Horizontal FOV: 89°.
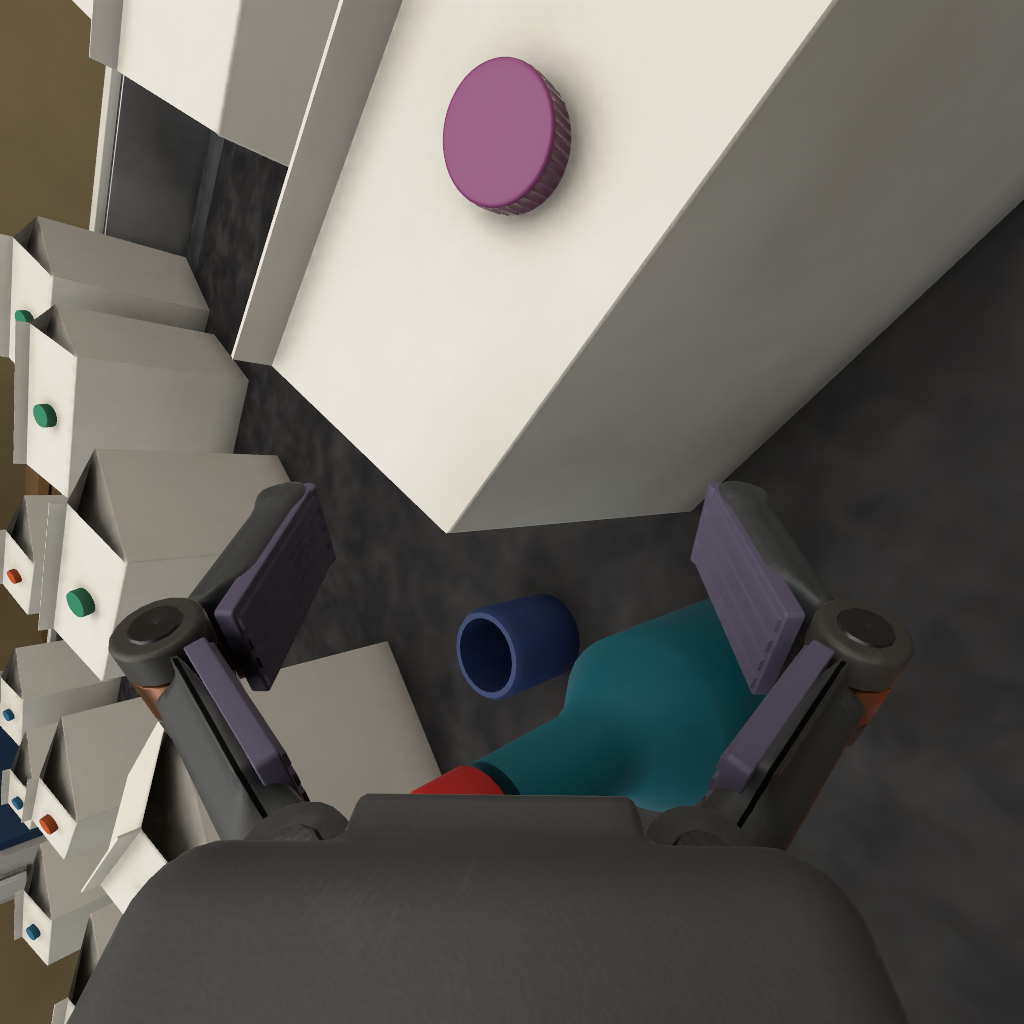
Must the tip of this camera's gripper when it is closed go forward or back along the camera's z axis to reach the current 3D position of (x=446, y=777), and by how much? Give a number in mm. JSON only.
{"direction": "forward", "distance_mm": 20}

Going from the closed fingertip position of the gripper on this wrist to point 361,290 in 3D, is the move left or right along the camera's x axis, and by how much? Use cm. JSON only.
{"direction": "left", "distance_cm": 4.9}

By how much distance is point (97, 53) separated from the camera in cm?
32.8

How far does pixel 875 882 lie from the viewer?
283 mm

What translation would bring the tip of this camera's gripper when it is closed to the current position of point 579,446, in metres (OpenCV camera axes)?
(0.025, -0.026, 0.054)

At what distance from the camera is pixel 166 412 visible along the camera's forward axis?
76.9 cm

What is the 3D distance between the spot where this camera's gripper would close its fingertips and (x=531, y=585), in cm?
31.1

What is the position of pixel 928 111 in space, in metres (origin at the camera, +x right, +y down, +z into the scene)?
(0.116, -0.112, 0.146)

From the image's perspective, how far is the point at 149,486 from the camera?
60.6 centimetres

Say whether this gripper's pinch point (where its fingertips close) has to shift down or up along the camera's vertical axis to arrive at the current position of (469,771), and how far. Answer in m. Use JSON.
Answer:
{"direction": "down", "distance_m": 0.077}

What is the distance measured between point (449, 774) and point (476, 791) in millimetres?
12

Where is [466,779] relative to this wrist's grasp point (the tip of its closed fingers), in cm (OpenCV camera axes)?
(-1.3, 7.7, 1.8)

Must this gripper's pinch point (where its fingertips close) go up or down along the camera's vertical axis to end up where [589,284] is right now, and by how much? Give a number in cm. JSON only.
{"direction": "up", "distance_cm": 6.3}

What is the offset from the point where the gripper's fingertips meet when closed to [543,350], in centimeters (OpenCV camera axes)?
(0.9, -4.9, 1.5)

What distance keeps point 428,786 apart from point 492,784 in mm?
19

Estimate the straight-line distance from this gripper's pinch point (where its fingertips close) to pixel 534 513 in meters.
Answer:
0.079

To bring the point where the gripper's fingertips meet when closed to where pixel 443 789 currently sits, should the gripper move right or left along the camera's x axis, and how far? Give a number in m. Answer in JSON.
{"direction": "left", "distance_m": 0.019}

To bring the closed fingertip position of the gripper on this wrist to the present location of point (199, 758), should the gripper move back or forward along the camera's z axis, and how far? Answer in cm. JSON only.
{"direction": "back", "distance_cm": 5.7}

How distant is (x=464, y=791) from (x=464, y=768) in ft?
0.040

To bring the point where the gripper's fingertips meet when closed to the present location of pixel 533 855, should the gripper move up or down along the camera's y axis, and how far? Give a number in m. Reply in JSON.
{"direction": "down", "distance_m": 0.032}
